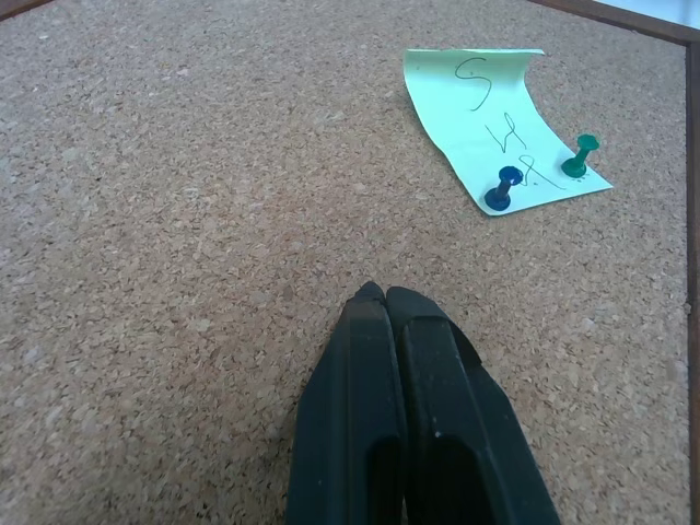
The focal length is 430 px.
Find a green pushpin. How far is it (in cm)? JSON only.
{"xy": [581, 155], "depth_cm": 13.9}
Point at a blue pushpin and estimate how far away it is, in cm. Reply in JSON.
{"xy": [503, 188], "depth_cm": 12.6}
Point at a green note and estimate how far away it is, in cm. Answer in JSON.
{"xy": [492, 126], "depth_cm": 15.6}
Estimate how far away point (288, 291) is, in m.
0.107
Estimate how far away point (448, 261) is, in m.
0.118
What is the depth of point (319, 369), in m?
0.080
